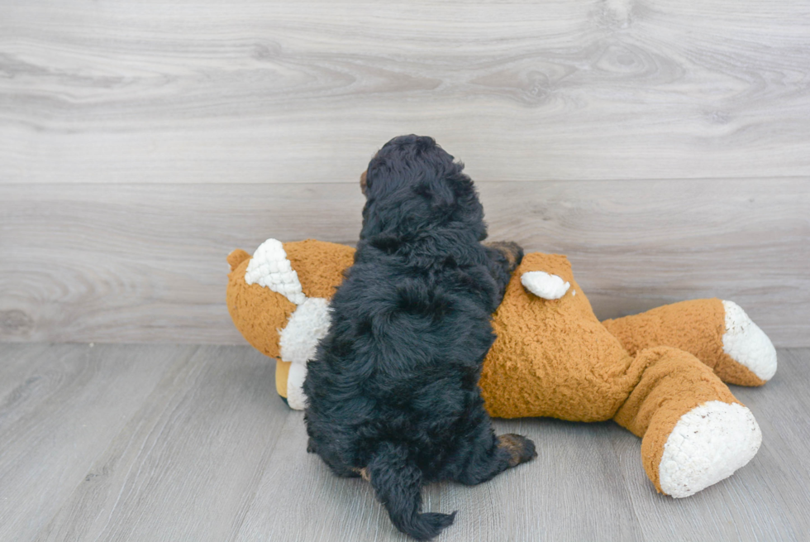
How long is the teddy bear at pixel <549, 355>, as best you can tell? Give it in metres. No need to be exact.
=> I'd put the teddy bear at pixel <549, 355> at 0.43 m.
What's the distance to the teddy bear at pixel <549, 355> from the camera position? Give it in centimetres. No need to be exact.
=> About 65 cm.
